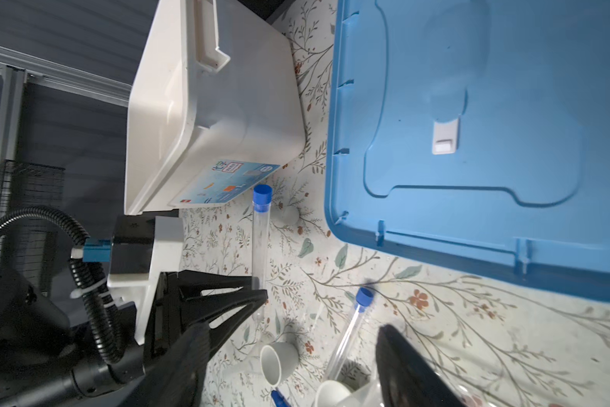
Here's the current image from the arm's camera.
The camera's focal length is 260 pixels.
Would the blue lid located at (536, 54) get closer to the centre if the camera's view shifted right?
yes
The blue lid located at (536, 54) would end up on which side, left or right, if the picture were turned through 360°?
right
